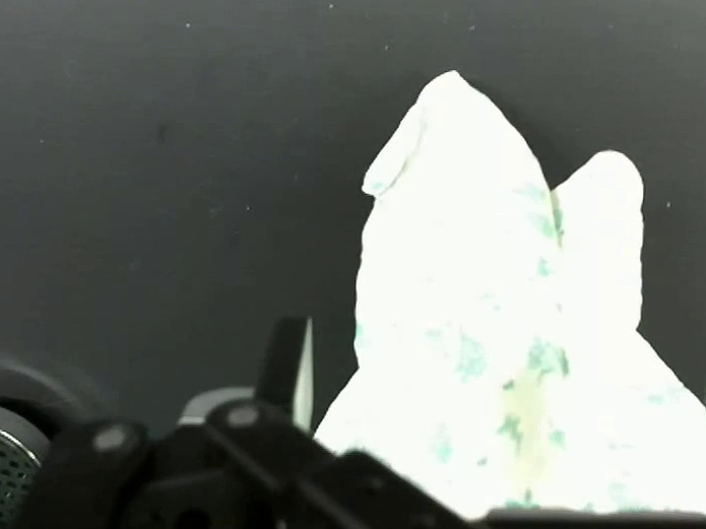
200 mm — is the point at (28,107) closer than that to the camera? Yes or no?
no
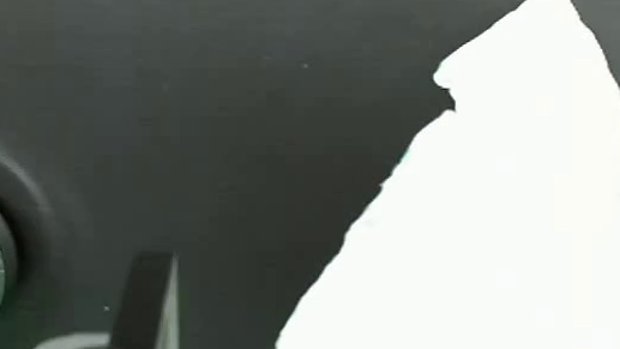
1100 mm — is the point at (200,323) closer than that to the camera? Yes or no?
yes
